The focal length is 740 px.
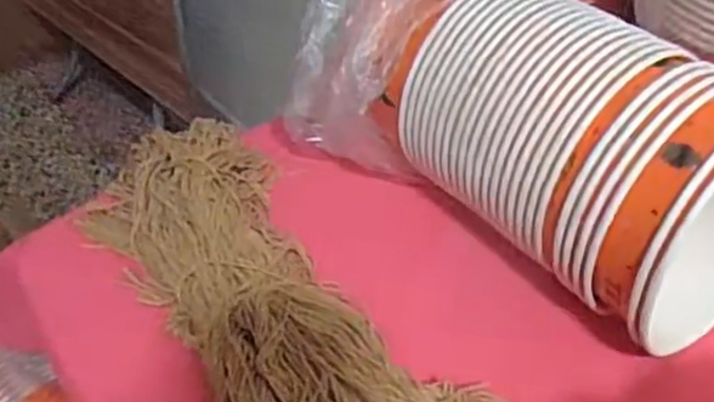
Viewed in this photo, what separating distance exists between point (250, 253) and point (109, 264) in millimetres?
111

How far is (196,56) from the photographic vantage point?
5.148 feet

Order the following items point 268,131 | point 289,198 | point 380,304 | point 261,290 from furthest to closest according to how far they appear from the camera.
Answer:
1. point 268,131
2. point 289,198
3. point 380,304
4. point 261,290

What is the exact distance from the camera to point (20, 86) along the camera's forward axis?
1.992 meters

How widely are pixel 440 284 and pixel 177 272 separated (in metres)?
0.179

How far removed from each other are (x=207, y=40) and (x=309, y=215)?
1082 mm

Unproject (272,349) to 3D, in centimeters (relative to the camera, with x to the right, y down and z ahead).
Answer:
(-4.8, 8.4, 43.2)

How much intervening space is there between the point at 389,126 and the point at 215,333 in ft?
0.680

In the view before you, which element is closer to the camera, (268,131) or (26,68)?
(268,131)

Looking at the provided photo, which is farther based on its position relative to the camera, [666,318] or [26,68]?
[26,68]

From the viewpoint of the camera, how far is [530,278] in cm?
51.8

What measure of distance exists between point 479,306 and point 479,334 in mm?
24

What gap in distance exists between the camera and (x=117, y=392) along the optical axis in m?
0.479

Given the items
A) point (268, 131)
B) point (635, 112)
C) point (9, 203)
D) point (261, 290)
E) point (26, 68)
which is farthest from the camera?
point (26, 68)

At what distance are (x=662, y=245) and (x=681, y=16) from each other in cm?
20.8

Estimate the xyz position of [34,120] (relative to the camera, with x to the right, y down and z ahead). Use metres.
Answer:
(-0.848, -0.212, 1.981)

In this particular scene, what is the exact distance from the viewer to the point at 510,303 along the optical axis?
0.508 m

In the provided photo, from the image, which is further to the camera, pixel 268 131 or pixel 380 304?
pixel 268 131

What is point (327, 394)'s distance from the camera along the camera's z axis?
410 mm

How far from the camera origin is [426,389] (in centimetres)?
41.1

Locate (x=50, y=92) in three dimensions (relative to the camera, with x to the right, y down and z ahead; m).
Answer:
(-0.824, -0.292, 2.017)

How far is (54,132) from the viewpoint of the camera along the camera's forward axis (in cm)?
197.4

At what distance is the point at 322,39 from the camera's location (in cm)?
54.8
